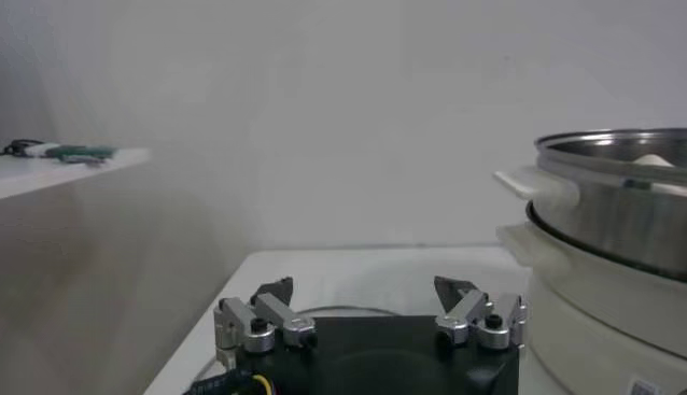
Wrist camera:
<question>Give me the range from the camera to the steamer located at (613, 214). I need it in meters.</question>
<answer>0.252 m</answer>
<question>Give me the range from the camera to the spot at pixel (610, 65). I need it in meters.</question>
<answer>0.563 m</answer>
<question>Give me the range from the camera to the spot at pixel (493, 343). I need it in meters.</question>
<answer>0.157 m</answer>
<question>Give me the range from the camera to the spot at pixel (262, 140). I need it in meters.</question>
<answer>0.638 m</answer>
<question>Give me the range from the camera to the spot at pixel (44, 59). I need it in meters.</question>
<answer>0.629 m</answer>
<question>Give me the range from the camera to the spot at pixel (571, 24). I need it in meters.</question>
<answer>0.552 m</answer>
